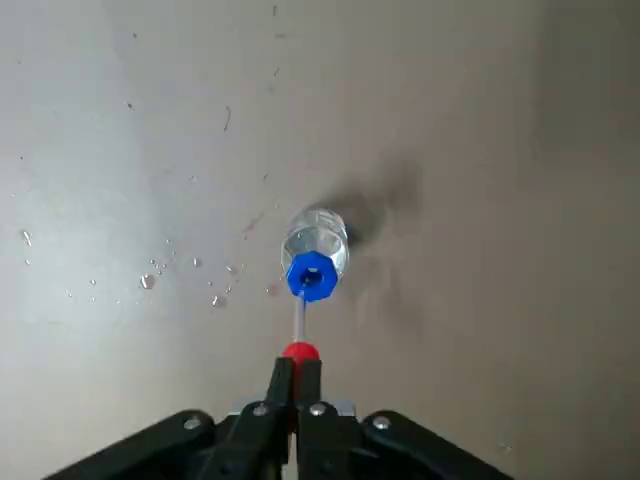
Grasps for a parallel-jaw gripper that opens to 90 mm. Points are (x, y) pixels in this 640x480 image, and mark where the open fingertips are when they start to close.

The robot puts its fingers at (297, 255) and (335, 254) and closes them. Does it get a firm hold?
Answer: No

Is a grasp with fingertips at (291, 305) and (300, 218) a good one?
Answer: Yes

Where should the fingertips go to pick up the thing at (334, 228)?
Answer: [[269, 285], [361, 239]]

